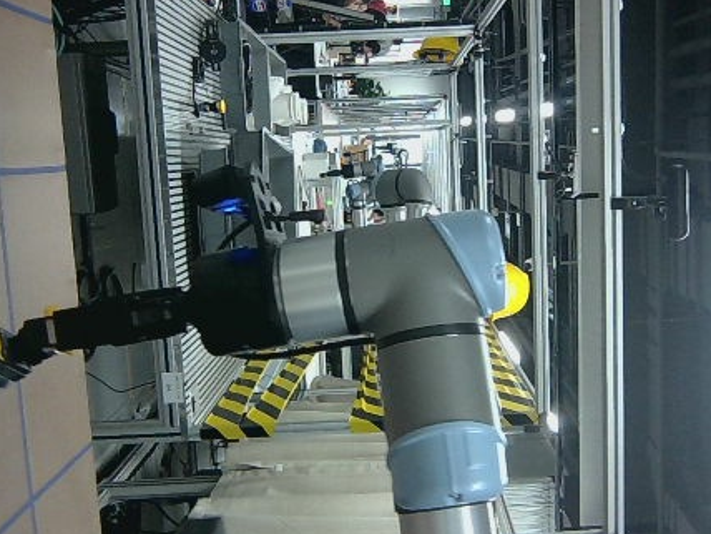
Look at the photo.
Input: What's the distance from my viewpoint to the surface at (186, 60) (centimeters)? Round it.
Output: 213
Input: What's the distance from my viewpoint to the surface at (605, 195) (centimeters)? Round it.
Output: 129
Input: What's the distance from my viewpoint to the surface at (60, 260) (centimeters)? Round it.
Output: 127
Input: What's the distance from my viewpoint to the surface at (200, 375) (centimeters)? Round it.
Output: 214
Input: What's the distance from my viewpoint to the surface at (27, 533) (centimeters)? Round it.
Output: 114
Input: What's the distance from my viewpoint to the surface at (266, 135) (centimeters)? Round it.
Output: 215
